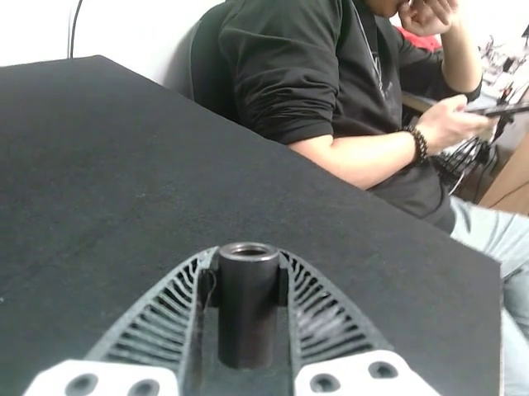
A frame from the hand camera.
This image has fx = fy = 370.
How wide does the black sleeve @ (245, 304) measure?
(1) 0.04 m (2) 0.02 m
2
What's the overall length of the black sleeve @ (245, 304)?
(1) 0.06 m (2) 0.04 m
2
